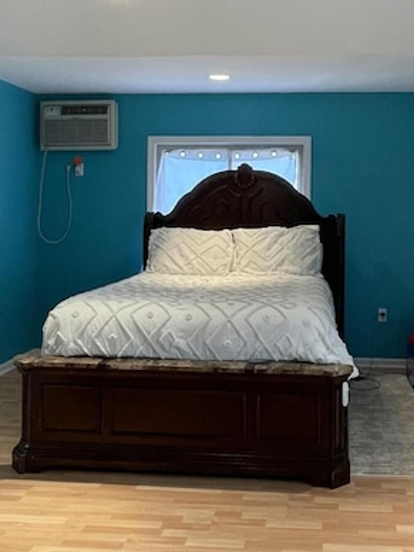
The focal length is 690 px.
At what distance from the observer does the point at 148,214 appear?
536cm

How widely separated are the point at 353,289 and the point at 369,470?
2.37m

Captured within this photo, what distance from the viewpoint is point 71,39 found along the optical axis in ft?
13.1

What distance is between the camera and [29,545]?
106 inches

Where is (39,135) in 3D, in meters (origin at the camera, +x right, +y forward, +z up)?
(-1.36, 5.75, 1.16)

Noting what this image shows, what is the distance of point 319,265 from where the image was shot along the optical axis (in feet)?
16.1

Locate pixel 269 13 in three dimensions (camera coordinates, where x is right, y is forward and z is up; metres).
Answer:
(0.33, 3.59, 1.40)

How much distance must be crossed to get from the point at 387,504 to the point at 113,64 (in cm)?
315

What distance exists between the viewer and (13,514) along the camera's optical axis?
2.97m

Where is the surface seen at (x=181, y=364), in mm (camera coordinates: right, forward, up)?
(-110, 3238, -399)

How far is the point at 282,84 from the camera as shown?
5.11 meters

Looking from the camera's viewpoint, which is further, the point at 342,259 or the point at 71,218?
the point at 71,218

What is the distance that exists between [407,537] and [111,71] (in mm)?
3518

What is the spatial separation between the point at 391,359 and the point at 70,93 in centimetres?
338

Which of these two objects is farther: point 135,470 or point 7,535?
point 135,470

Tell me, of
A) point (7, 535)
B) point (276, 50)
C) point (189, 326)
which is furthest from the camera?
point (276, 50)

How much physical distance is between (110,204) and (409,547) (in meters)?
3.92

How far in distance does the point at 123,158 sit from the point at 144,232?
78 cm

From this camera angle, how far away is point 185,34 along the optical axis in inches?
151

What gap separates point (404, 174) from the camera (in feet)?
17.5

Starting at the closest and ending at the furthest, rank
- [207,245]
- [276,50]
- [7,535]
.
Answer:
[7,535] → [276,50] → [207,245]

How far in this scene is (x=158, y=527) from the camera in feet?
9.16

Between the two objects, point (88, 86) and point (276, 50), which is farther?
point (88, 86)
